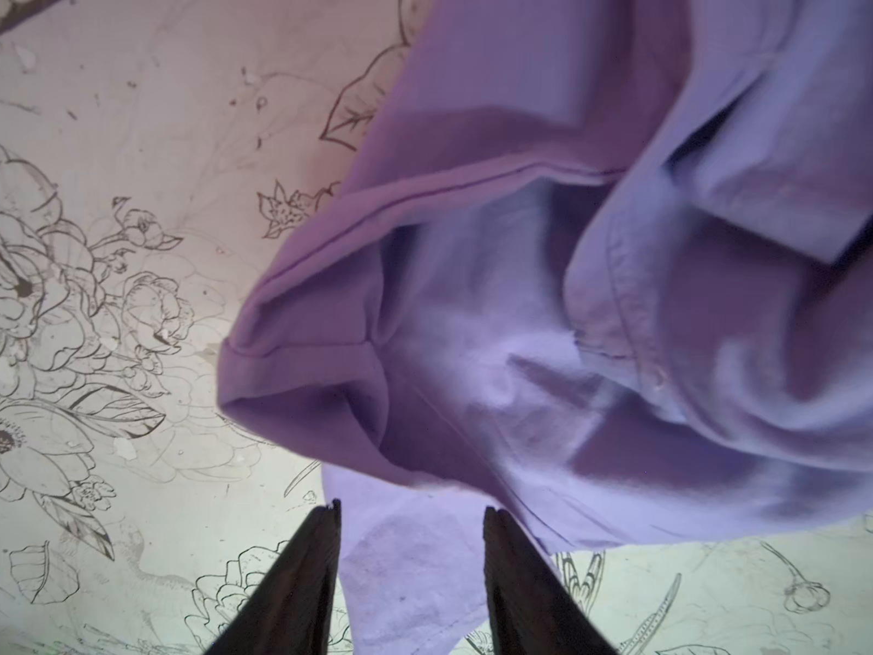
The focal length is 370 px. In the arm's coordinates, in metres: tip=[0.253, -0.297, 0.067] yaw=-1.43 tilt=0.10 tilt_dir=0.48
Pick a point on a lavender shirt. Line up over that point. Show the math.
Lavender shirt: at (605, 315)
Spot straight below the gripper: (416, 416)
Gap right in the picture ≈ 0.057 m
Gap up in the picture ≈ 0.042 m
Picture right, in the arm's axes = (cos(yaw), sin(yaw)) = (cos(-1.43), sin(-1.43)) = (0.140, -0.990)
Picture up, in the arm's axes = (-sin(yaw), cos(yaw)) = (0.990, 0.140)
Move = gap right × picture right + gap up × picture up = 0.057 × (0.140, -0.990) + 0.042 × (0.990, 0.140) = (0.050, -0.051) m
Goal = tip + move = (0.253, -0.297) + (0.050, -0.051) = (0.303, -0.348) m
Distance to move = √(0.050² + (-0.051)²) = 0.071 m
Lined up before moving (within 0.02 m)? 0.071 ≥ 0.02, so no
